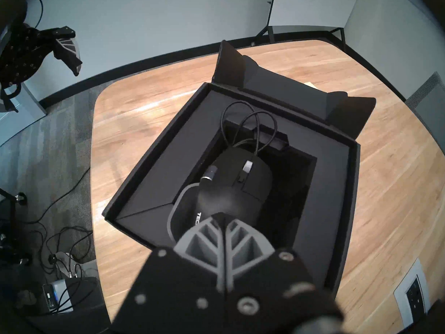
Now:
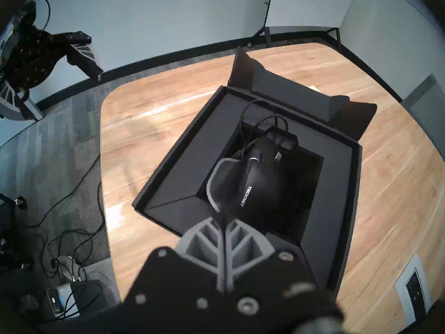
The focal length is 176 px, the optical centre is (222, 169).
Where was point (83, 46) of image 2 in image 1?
[67, 40]
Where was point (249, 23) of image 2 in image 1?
[252, 22]
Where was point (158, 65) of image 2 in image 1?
[161, 64]
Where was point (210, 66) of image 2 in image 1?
[206, 63]
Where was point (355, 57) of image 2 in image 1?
[360, 58]
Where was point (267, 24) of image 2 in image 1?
[270, 24]
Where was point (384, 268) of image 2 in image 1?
[383, 275]
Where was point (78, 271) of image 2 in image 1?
[75, 267]
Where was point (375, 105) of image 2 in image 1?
[374, 99]
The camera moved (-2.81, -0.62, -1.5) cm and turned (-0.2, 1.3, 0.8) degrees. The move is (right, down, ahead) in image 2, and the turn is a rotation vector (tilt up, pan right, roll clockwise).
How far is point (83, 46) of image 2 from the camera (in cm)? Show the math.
Match in image 1: (67, 40)
Lens distortion: too large to triangulate
Depth by eye ≈ 16.9 cm
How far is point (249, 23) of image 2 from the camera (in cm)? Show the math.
Match in image 1: (252, 22)
Lens distortion: too large to triangulate
Depth by eye ≈ 167.2 cm
